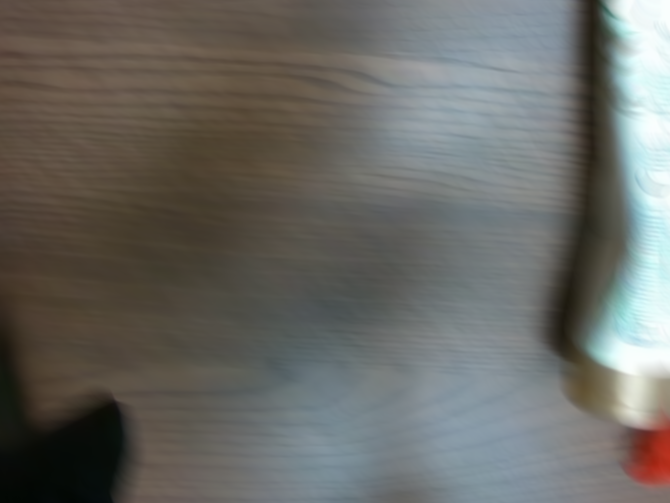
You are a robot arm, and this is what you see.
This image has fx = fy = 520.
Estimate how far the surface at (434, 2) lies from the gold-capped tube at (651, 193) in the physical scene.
12.9cm
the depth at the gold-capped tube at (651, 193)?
20.3cm
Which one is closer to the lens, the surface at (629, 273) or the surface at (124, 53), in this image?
the surface at (629, 273)
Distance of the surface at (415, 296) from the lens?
27.2cm
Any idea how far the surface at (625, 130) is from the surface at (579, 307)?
8.8cm
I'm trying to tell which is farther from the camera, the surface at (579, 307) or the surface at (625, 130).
the surface at (579, 307)
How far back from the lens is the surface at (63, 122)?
26.3cm
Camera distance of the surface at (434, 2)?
23.6cm
